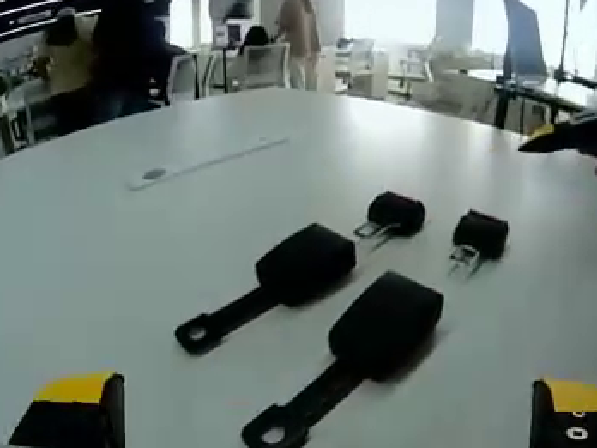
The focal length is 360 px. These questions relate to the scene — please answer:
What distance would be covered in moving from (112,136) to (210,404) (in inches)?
27.44

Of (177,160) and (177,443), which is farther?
(177,160)

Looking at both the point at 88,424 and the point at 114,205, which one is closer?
the point at 88,424

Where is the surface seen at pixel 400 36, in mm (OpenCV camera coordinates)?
(1286, -2390, 4078)

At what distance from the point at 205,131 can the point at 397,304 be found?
0.577 m

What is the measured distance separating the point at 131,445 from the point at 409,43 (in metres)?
4.587

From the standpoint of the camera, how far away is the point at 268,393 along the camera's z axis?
0.655ft

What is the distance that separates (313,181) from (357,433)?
13.10 inches

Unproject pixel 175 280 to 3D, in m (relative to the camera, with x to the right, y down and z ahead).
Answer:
(-0.103, 0.048, 0.291)

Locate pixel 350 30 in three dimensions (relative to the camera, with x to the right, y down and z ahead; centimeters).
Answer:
(70.9, -272.4, 455.9)

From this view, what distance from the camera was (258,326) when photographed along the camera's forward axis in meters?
0.249

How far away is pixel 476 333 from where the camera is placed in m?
0.230

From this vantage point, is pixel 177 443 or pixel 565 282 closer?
pixel 177 443

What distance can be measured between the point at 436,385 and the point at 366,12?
16.900 feet

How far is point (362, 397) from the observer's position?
196 mm

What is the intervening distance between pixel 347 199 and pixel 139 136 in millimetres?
497

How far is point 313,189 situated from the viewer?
441mm

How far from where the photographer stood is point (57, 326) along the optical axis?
9.18 inches

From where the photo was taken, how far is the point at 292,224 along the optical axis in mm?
372

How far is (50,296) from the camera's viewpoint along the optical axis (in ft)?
0.863

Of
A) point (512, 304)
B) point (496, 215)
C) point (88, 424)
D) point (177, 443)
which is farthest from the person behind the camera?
point (496, 215)

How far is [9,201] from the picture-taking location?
441mm

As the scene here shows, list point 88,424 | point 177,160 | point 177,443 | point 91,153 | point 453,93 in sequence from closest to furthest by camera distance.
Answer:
point 88,424 < point 177,443 < point 177,160 < point 91,153 < point 453,93
